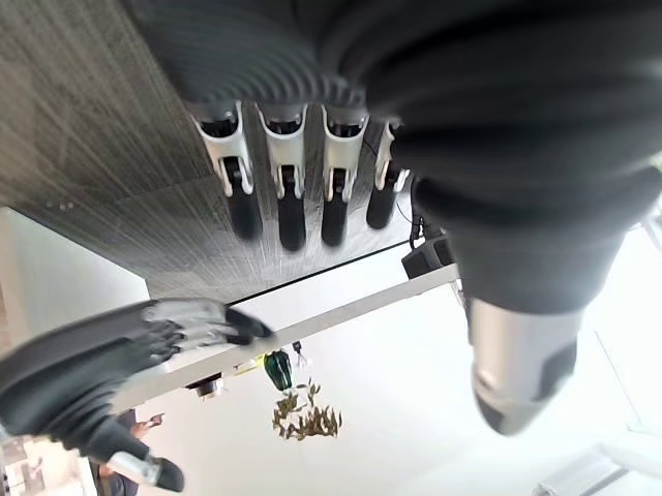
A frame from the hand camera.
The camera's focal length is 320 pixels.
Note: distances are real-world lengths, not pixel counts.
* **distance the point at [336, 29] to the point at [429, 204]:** 0.034 metres
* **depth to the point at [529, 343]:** 0.068 metres
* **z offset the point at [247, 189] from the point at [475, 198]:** 0.101 metres
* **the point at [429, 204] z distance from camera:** 0.063 metres
